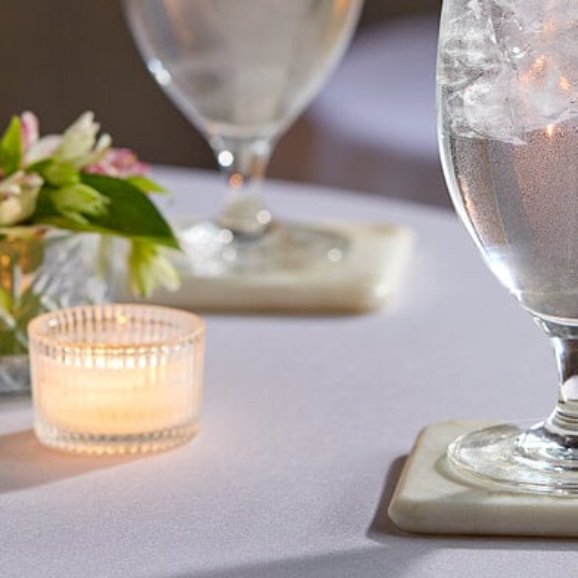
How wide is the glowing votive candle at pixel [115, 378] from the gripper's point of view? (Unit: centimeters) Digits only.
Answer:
5.0
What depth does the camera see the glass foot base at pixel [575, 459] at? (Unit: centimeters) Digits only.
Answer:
82.7
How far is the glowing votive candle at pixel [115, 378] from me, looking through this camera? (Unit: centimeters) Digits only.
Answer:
86.8
